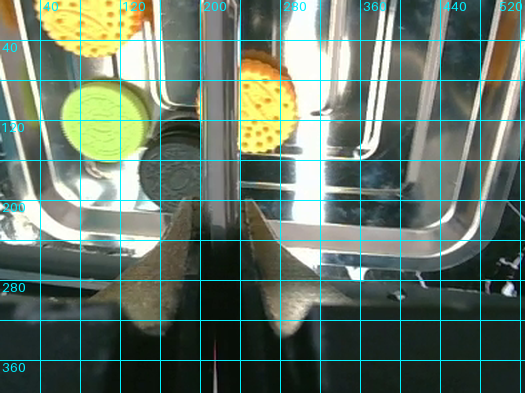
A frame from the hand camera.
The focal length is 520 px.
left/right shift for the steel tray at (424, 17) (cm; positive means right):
+8.7
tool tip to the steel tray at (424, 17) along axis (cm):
10.6
